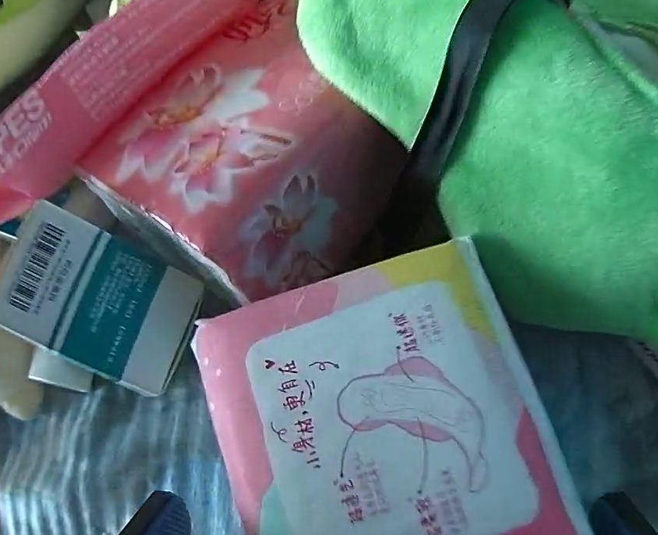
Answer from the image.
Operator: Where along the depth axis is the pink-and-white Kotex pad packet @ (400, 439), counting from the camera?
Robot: 0.087 m.
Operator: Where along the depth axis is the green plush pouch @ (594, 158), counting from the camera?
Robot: 0.092 m.
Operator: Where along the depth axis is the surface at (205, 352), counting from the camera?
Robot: 0.107 m.
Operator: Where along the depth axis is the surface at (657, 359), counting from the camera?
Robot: 0.112 m.
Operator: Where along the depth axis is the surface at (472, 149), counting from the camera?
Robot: 0.105 m.
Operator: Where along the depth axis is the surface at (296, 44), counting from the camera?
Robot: 0.139 m.
